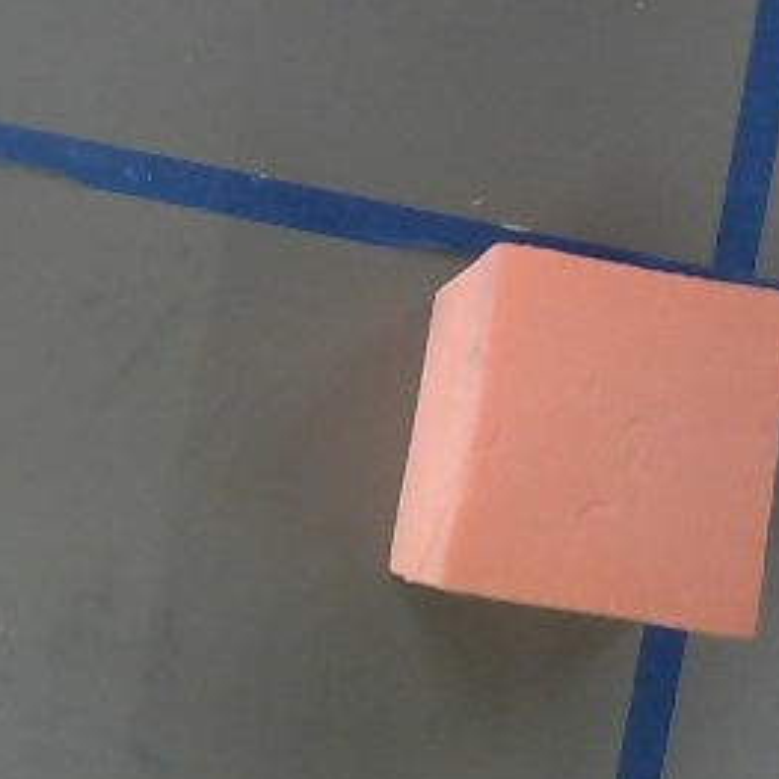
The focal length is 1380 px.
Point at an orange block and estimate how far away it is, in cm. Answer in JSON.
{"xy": [593, 454], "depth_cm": 24.4}
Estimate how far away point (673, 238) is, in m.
0.30
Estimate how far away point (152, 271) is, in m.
0.30
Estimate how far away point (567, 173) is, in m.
0.30
